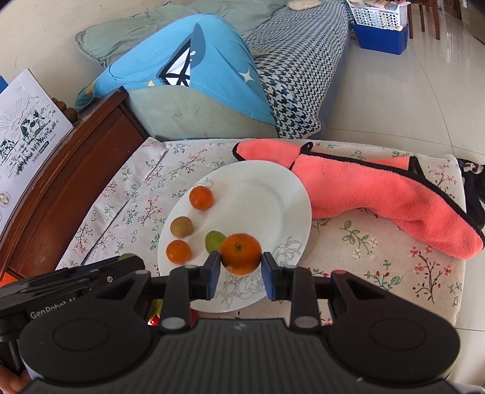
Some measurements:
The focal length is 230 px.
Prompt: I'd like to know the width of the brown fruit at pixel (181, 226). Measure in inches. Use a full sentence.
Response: For the brown fruit at pixel (181, 226), the width is 1.2 in.

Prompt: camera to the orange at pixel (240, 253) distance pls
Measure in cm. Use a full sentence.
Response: The orange at pixel (240, 253) has a depth from the camera of 13.8 cm.

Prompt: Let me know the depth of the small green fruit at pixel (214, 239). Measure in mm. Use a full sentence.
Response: In this image, the depth of the small green fruit at pixel (214, 239) is roughly 244 mm.

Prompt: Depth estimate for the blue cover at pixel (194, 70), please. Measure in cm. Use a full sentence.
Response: The camera is separated from the blue cover at pixel (194, 70) by 30.9 cm.

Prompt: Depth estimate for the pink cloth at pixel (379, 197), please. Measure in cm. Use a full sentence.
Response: The estimated depth of the pink cloth at pixel (379, 197) from the camera is 18.6 cm.

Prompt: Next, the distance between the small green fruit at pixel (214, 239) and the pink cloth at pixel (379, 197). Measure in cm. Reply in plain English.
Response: Straight-line distance, the small green fruit at pixel (214, 239) to the pink cloth at pixel (379, 197): 17.7 cm.

